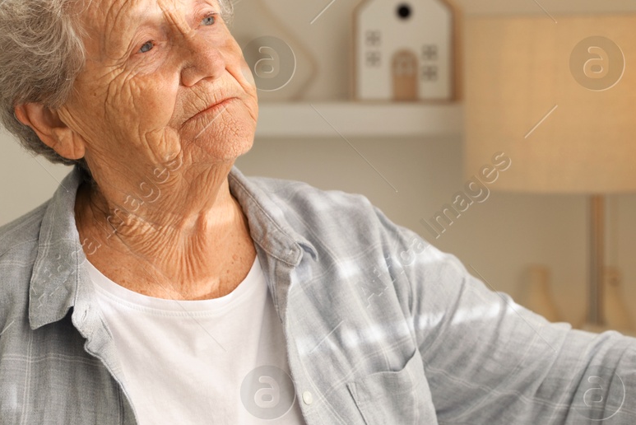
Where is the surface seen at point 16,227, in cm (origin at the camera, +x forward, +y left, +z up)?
(122, 34, -2)

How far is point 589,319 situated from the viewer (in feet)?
6.94

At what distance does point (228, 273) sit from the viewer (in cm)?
121

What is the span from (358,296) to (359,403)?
0.13 meters

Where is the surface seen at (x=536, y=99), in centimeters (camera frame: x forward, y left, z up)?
(188, -40, 21)

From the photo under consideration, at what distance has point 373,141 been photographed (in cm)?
241

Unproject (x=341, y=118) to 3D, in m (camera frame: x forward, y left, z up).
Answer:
(2.22, -0.05, 0.20)

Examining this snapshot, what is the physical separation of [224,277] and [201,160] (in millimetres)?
151

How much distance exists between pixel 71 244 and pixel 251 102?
0.82ft

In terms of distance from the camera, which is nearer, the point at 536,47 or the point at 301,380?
the point at 301,380

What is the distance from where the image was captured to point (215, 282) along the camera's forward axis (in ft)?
3.96

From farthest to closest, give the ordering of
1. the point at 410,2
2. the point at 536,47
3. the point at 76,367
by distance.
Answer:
the point at 410,2 > the point at 536,47 > the point at 76,367

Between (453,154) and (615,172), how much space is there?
22.2 inches

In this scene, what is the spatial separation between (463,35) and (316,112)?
1.16 feet

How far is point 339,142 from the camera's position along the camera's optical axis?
7.99 feet

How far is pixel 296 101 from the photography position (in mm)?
2354

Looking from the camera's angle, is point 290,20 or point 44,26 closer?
point 44,26

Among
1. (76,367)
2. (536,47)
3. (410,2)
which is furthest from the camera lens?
(410,2)

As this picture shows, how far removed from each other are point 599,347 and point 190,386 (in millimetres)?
463

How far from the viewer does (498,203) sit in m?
2.38

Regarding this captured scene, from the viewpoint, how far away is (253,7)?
2.31m

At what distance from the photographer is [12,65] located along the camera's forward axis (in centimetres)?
119
